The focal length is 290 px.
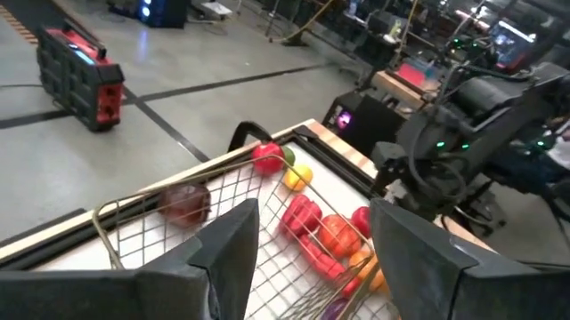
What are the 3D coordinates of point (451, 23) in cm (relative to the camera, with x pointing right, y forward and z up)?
(234.8, 411.0, 201.1)

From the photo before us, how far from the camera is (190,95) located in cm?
239.9

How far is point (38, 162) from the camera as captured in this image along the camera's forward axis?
4.477 ft

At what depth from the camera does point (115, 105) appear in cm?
163.3

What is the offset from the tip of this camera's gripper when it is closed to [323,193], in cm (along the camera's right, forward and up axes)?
(7.2, 55.9, -5.1)

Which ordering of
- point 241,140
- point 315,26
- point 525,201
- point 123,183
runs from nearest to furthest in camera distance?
point 241,140 → point 123,183 → point 525,201 → point 315,26

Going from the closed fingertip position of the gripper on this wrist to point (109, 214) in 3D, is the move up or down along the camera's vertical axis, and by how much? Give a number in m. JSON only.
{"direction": "down", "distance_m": 0.054}

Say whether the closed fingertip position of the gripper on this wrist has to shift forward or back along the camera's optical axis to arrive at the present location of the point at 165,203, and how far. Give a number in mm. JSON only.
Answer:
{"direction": "forward", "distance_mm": 321}

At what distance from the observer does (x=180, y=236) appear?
1.435 feet

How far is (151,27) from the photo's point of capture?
312.3cm

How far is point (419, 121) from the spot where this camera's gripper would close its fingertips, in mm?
366

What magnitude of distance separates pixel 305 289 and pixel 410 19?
4.851 m

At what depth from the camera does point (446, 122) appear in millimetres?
387

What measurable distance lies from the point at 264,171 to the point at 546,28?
444.1 centimetres

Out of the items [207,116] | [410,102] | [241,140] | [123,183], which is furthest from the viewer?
[207,116]

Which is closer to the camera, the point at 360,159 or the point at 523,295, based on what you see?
the point at 523,295

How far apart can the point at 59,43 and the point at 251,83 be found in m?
1.801

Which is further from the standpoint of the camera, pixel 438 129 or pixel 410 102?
pixel 410 102

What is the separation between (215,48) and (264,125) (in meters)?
1.514

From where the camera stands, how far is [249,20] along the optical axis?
15.965 feet

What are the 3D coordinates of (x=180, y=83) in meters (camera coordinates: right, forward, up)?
(-0.930, 2.482, 0.691)

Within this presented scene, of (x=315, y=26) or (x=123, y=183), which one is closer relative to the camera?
(x=123, y=183)

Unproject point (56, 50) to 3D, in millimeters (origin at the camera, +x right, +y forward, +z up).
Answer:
(-1231, 1516, 600)

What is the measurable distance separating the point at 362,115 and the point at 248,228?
2.039 metres

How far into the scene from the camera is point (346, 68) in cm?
503.4

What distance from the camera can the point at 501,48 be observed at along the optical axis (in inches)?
113.43

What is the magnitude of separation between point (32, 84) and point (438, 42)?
4.766 m
